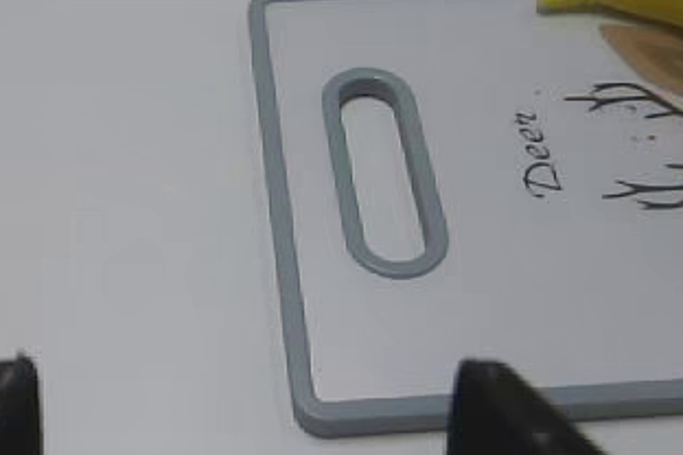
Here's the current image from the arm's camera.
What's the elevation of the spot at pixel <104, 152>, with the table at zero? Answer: ~0.000 m
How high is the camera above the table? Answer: ~0.348 m
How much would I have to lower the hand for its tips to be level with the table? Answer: ~0.236 m
